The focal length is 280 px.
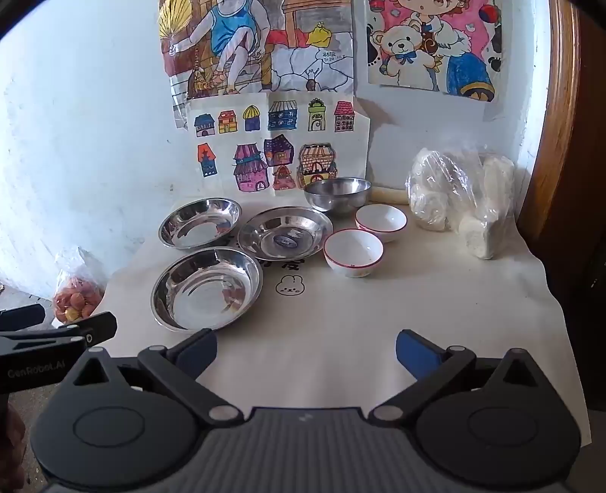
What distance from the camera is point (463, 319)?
33.0 cm

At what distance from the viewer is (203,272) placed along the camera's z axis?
416 millimetres

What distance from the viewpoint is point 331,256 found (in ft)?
1.367

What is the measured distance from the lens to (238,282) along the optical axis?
0.397 m

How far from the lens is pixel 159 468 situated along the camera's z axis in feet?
0.115

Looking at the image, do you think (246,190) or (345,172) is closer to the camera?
(345,172)

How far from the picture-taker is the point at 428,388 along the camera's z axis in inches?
2.46

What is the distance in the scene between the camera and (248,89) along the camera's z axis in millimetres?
457

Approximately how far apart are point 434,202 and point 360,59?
0.949ft

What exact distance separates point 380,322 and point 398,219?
211mm

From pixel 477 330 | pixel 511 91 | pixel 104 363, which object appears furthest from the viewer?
pixel 511 91

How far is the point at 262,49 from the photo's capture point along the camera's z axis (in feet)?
1.316

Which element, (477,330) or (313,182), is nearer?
(477,330)

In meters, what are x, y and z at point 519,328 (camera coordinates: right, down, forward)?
(0.296, 0.091, 0.302)

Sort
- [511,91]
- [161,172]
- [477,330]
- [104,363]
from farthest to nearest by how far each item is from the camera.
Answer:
1. [161,172]
2. [511,91]
3. [477,330]
4. [104,363]

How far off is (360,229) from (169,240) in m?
0.345

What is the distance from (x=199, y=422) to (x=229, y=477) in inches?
0.76

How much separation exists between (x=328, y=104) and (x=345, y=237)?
0.258 meters

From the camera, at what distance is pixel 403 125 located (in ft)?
1.537

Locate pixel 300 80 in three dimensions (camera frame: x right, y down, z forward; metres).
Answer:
(-0.012, -0.335, 0.439)

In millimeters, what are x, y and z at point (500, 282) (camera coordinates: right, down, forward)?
(308, 31, 369)

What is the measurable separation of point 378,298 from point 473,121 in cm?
40.4

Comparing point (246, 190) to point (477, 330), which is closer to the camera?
point (477, 330)
